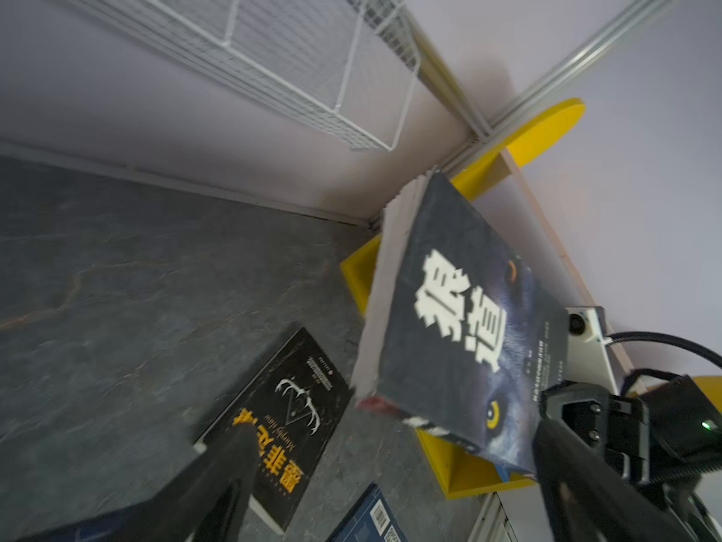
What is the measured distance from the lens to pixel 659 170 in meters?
0.540

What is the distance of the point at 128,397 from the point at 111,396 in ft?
0.047

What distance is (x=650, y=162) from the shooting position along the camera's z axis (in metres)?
0.547

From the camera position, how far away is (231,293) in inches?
19.11

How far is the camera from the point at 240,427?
0.313 feet

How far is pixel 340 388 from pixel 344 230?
0.379 metres

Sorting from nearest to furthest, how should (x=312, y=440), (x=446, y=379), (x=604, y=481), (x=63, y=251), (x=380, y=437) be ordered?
(x=604, y=481)
(x=446, y=379)
(x=63, y=251)
(x=312, y=440)
(x=380, y=437)

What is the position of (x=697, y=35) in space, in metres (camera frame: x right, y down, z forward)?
(0.622, -0.407, 0.496)

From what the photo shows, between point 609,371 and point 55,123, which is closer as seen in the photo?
point 609,371

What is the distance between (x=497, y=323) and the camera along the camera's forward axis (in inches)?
8.28

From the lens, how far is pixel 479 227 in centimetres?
21.3

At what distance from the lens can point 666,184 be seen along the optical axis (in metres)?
0.536

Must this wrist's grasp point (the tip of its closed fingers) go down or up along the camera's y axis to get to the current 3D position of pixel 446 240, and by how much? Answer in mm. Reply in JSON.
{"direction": "up", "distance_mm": 68}

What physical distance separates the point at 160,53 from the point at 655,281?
0.880m

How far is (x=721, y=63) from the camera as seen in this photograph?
18.92 inches

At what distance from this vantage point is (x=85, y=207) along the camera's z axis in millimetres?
403

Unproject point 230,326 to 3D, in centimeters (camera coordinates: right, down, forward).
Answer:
(-18.5, 7.5, 46.2)

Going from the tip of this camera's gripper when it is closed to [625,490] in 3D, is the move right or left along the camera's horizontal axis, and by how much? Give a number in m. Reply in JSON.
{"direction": "right", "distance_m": 0.047}

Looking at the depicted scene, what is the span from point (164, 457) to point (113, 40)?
41.5 centimetres

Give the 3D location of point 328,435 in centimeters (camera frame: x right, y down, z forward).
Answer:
(-4.6, 23.5, 47.7)

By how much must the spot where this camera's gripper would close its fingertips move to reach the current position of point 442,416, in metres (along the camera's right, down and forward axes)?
(0.036, 0.023, 0.067)

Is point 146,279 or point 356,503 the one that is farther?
point 356,503

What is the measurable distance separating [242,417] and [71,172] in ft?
1.158

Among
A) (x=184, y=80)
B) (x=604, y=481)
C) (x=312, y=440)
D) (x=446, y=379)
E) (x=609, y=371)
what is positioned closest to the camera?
(x=604, y=481)

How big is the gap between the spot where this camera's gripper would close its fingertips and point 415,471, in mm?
587

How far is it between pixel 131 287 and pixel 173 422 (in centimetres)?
15.9
